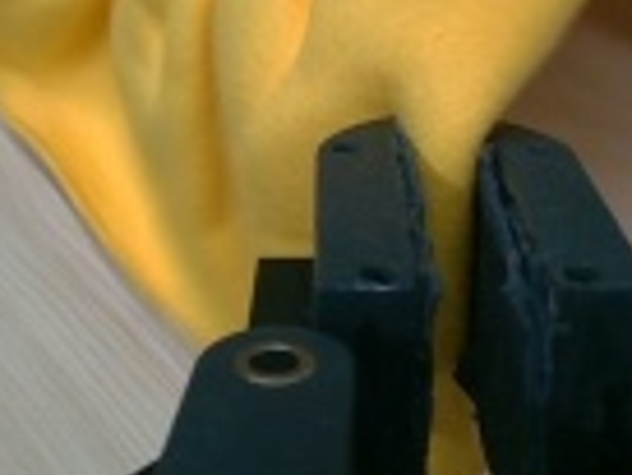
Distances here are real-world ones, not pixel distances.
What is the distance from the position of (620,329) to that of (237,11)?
10.1 cm

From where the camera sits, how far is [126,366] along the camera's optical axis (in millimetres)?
193

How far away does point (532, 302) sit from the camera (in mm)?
79

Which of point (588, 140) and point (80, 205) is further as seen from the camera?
point (80, 205)

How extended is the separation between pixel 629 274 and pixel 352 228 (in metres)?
0.023

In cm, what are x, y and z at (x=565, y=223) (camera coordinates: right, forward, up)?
(2.1, 8.3, 0.1)

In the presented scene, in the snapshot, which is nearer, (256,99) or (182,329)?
(256,99)

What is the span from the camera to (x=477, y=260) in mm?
95

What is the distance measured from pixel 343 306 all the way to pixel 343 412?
0.013 metres

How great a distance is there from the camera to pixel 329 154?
9.9 centimetres

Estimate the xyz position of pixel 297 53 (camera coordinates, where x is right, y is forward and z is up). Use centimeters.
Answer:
(-0.2, 13.7, 2.6)

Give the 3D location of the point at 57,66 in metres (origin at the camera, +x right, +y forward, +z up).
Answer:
(-0.058, 0.224, 0.038)

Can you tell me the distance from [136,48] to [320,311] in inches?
5.04

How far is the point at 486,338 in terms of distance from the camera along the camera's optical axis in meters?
0.090

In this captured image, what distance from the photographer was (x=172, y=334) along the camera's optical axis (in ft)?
0.634

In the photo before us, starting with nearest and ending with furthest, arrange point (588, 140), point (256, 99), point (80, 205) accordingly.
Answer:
point (256, 99) < point (588, 140) < point (80, 205)

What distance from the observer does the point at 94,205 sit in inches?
8.17

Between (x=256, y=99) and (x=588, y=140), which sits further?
(x=588, y=140)

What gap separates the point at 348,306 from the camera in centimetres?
7.7

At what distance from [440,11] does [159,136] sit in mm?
86

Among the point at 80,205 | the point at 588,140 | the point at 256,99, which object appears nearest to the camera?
the point at 256,99

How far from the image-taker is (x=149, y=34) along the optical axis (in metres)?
0.189

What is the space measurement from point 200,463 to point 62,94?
0.175 meters
